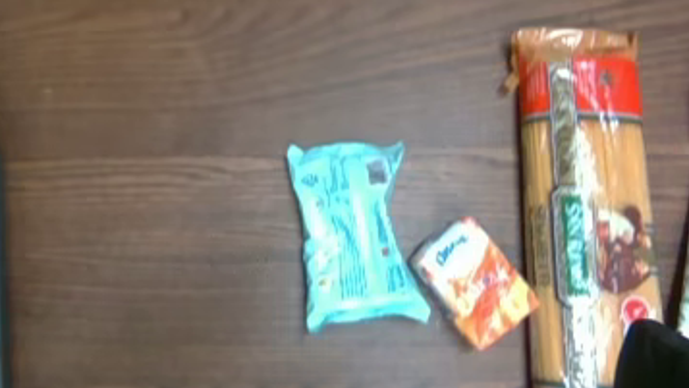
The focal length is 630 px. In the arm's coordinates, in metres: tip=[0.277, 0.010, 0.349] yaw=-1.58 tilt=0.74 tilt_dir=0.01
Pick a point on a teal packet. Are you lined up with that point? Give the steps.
Teal packet: at (342, 172)
Spot straight below the gripper: (277, 325)
Gap right in the picture ≈ 0.044 m
Gap up in the picture ≈ 0.104 m
Picture right, in the arm's axes = (cos(yaw), sin(yaw)) = (cos(-1.58), sin(-1.58)) = (-0.009, -1.000)
Picture up, in the arm's axes = (-sin(yaw), cos(yaw)) = (1.000, -0.009)
Move = gap right × picture right + gap up × picture up = 0.044 × (-0.009, -1.000) + 0.104 × (1.000, -0.009) = (0.104, -0.045) m
New position = tip + move = (0.277, 0.010) + (0.104, -0.045) = (0.381, -0.035) m
Length of the move = √(0.104² + (-0.045)²) = 0.113 m
Lined up (within 0.02 m)? 0.113 ≥ 0.02, so no
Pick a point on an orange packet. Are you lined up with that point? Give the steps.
Orange packet: at (471, 277)
Spot straight below the gripper: (277, 325)
Gap right in the picture ≈ 0.129 m
Gap up in the picture ≈ 0.033 m
Picture right, in the arm's axes = (cos(yaw), sin(yaw)) = (cos(-1.58), sin(-1.58)) = (-0.009, -1.000)
Picture up, in the arm's axes = (-sin(yaw), cos(yaw)) = (1.000, -0.009)
Move = gap right × picture right + gap up × picture up = 0.129 × (-0.009, -1.000) + 0.033 × (1.000, -0.009) = (0.032, -0.129) m
New position = tip + move = (0.277, 0.010) + (0.032, -0.129) = (0.309, -0.119) m
Length of the move = √(0.032² + (-0.129)²) = 0.133 m
Lined up (within 0.02 m)? 0.133 ≥ 0.02, so no
